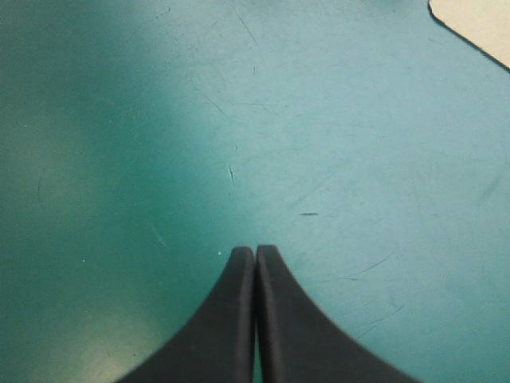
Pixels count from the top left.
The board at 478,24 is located 0.225 m from the end effector's fingertips.
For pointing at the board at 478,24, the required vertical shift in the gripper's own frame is up.
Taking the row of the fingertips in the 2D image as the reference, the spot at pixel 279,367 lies below it.
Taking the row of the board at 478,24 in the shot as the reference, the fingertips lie below it.
